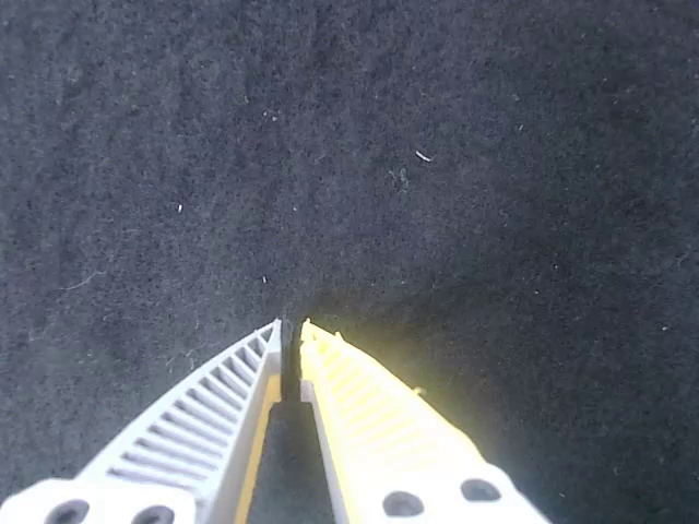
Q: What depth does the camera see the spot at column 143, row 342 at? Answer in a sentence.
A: The spot at column 143, row 342 appears at a camera distance of 13.4 centimeters.
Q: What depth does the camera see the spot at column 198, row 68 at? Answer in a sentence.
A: The spot at column 198, row 68 appears at a camera distance of 13.8 centimeters.
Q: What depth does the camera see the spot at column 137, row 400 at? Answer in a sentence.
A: The spot at column 137, row 400 appears at a camera distance of 13.3 centimeters.
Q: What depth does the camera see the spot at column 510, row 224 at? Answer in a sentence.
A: The spot at column 510, row 224 appears at a camera distance of 13.3 centimeters.
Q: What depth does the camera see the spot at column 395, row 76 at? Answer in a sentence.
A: The spot at column 395, row 76 appears at a camera distance of 13.6 centimeters.
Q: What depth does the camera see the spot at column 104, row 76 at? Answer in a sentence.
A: The spot at column 104, row 76 appears at a camera distance of 13.9 centimeters.
